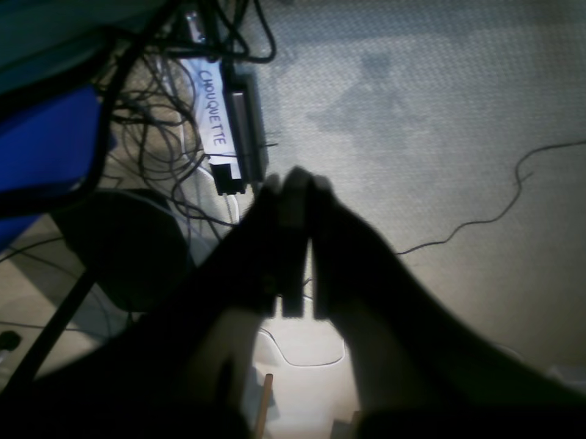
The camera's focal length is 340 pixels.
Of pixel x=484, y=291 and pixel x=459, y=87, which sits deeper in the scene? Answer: pixel x=484, y=291
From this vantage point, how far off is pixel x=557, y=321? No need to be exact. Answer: approx. 0.98 m
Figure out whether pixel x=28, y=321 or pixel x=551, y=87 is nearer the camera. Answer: pixel x=551, y=87
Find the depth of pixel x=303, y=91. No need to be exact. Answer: approx. 0.61 m
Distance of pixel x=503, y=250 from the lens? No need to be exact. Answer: approx. 0.82 m
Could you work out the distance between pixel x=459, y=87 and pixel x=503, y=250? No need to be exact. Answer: approx. 0.45 m
